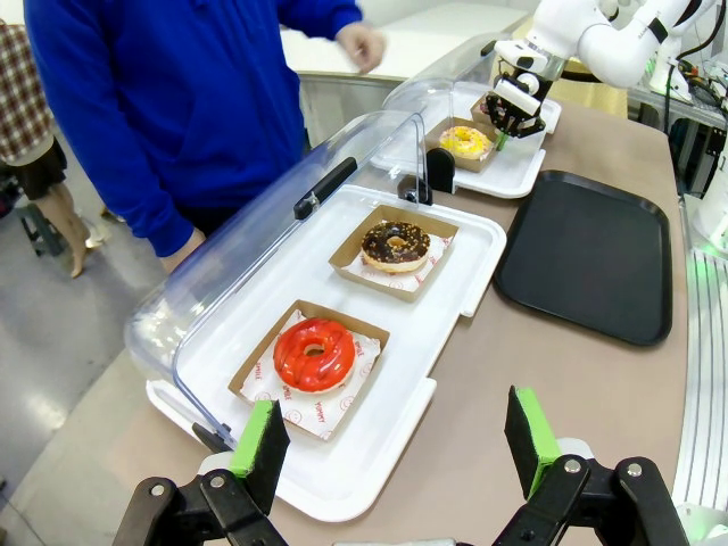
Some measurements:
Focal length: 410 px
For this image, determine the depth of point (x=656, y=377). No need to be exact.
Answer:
407 millimeters
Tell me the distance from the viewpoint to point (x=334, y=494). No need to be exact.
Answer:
367 millimeters
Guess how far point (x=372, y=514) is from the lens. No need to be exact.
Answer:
354 millimeters
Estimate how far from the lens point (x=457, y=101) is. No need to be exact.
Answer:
928 millimeters
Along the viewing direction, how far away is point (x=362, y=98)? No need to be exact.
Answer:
1288 millimeters
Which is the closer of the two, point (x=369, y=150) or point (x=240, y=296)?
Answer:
Point (x=369, y=150)
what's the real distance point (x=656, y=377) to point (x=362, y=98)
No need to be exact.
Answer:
1197 millimeters
